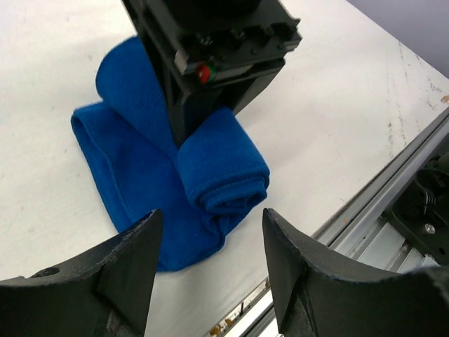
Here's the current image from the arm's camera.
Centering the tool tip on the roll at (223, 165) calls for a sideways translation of 0.5 centimeters to the right.
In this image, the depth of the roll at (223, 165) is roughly 16.1 centimeters.
